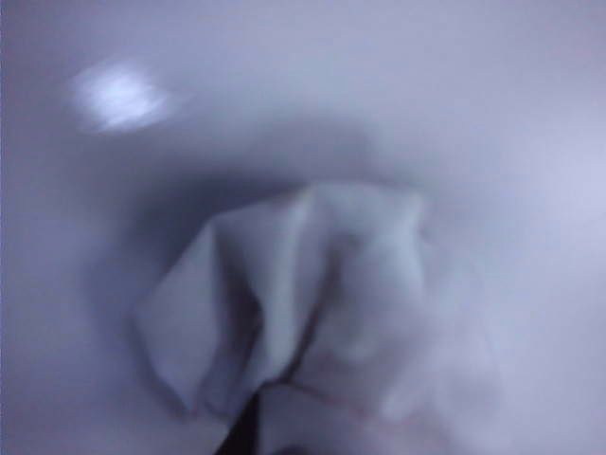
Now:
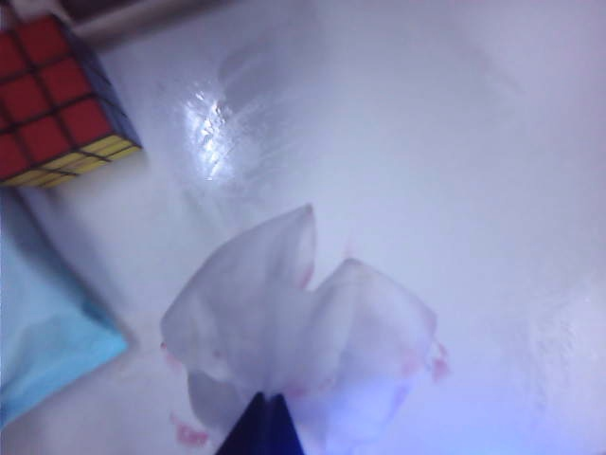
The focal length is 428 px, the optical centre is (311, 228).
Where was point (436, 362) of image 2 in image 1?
out of view
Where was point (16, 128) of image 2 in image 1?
out of view
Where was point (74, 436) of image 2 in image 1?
out of view
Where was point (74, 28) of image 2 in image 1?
out of view
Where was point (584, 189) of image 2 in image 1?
out of view
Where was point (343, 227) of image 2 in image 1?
out of view
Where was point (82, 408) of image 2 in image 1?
out of view
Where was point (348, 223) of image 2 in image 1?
out of view
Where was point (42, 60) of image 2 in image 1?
out of view
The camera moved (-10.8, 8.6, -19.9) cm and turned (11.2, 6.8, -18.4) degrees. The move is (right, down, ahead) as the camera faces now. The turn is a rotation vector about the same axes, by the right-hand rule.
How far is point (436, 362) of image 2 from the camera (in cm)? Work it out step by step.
In image 1: out of view, so can't triangulate
Depth by eye ≈ 29.4 cm
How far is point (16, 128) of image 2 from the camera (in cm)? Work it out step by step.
In image 1: out of view, so can't triangulate
Depth by eye ≈ 19.1 cm
